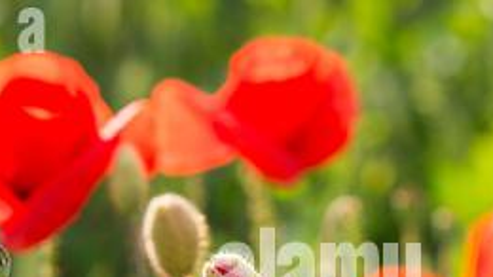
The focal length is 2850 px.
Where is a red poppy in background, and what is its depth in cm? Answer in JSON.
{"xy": [255, 114], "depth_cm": 73.6}
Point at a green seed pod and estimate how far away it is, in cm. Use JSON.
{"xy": [173, 236], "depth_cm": 67.1}
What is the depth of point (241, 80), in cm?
74.3
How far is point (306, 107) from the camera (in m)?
0.742
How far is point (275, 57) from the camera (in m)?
0.742
